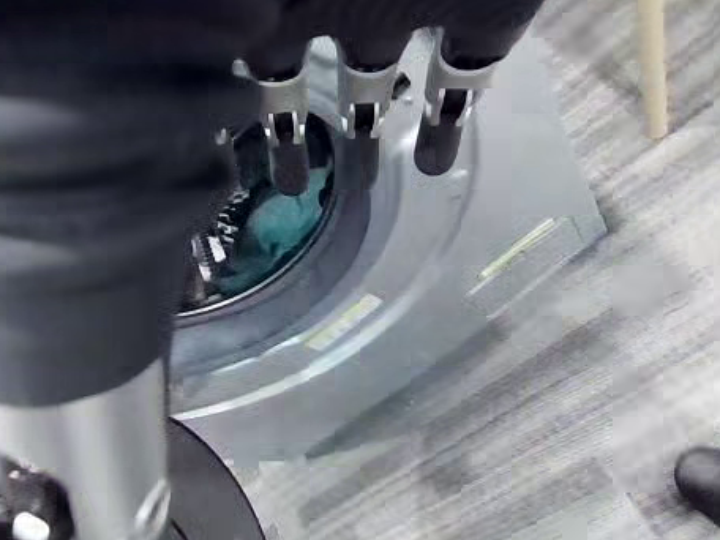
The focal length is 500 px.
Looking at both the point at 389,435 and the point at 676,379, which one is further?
the point at 389,435

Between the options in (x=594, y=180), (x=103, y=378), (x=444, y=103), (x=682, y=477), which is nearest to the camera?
(x=103, y=378)

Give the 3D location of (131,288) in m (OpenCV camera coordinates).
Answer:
(-0.028, 0.002, 0.059)

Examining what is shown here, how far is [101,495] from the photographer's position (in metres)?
0.072

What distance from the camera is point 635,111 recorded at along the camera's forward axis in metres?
0.695

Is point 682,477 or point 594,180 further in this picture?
point 594,180

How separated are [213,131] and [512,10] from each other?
6.7cm

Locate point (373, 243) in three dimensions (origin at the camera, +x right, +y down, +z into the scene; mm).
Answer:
(11, -23, 436)

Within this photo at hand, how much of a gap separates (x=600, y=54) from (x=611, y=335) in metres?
0.385

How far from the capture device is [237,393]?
1.682ft

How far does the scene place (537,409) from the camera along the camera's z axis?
664 millimetres

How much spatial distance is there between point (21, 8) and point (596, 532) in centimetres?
70.9

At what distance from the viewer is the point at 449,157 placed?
183 mm

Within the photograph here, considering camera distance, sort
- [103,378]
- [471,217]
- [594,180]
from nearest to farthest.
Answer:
[103,378]
[471,217]
[594,180]

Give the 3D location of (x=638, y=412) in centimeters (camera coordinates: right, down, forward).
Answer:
(30.7, 16.0, 61.5)

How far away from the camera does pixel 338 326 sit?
0.489 m

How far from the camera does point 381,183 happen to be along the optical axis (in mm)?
387

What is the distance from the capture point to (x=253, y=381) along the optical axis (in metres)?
0.507

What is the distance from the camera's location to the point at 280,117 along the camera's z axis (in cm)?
15.3

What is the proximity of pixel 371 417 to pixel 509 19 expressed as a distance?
28.36 inches

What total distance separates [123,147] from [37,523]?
0.061 metres

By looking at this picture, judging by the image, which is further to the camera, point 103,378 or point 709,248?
point 709,248

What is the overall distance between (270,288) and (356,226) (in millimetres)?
95
